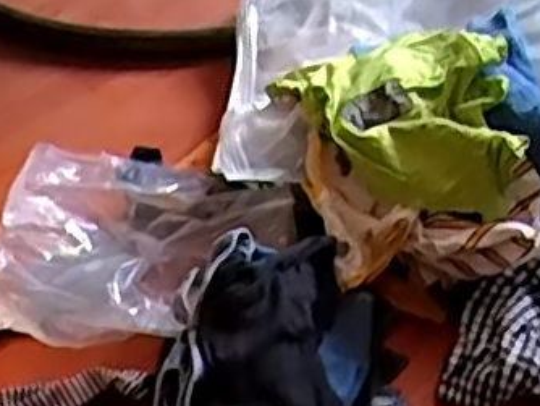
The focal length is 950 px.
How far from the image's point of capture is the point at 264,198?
1116 millimetres

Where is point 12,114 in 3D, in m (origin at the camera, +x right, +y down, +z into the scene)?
(-0.406, -0.140, 1.558)

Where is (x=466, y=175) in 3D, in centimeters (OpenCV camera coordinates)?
(21.8, -3.1, 104.4)

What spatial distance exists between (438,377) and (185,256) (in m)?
0.31

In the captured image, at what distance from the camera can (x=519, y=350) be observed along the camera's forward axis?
3.234 feet

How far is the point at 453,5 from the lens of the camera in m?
1.46

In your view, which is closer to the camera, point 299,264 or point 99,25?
point 299,264

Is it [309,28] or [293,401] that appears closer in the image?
[293,401]

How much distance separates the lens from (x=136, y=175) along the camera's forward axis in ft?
3.95

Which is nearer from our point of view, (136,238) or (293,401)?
(293,401)

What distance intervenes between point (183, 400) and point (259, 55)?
0.72m

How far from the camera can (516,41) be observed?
1219 millimetres

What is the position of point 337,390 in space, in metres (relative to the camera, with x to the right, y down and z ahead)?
(0.069, 0.194, 0.976)

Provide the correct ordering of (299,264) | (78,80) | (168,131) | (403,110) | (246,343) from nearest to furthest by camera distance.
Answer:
(246,343) < (299,264) < (403,110) < (168,131) < (78,80)

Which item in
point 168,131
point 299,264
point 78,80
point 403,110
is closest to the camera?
point 299,264

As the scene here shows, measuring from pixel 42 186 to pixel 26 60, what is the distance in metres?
0.54

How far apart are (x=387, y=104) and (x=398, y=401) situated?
1.120 feet

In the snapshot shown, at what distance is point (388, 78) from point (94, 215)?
0.39m

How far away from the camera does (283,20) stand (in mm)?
1505

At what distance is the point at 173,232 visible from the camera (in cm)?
110.0

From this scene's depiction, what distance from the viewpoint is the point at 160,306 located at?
1030 mm

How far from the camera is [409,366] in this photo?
102.2 cm

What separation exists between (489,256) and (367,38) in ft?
1.73
